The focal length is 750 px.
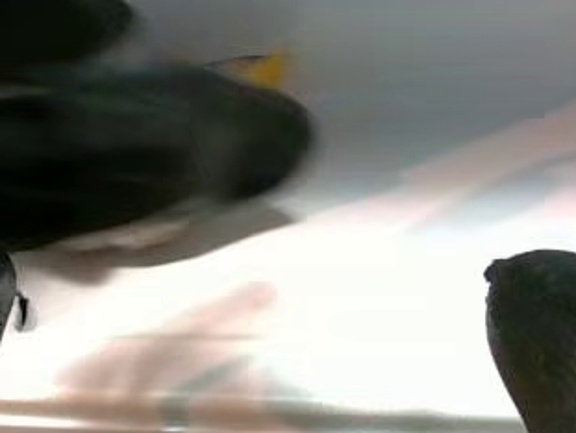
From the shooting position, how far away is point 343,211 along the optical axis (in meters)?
0.31

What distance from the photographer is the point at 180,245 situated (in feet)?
0.98

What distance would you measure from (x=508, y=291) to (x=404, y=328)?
0.15 meters

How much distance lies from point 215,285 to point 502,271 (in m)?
0.18

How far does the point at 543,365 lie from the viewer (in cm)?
9.1

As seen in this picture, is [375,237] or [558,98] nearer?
[375,237]

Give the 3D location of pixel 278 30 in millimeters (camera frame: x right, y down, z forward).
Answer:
(-5, -88, 357)

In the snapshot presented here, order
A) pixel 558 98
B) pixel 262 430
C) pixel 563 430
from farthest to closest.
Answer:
pixel 558 98 → pixel 262 430 → pixel 563 430

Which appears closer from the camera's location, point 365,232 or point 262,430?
point 262,430

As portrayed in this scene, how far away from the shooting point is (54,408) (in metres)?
0.24

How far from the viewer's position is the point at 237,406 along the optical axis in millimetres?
233

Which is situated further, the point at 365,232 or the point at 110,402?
the point at 365,232

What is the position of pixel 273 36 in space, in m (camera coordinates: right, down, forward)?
(-0.008, -0.086, 0.358)

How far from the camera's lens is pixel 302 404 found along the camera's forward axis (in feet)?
0.76

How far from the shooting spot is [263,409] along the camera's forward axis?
232 millimetres

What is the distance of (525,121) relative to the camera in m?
0.35

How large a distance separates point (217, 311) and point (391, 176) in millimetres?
104

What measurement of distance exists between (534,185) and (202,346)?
149 millimetres

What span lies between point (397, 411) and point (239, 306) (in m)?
0.07

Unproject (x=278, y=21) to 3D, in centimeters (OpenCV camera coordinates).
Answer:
(-0.5, -9.2, 35.5)

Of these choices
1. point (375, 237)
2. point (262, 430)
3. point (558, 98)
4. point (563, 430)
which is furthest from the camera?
point (558, 98)

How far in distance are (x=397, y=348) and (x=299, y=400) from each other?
3.6 cm

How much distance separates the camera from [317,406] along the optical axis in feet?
0.75
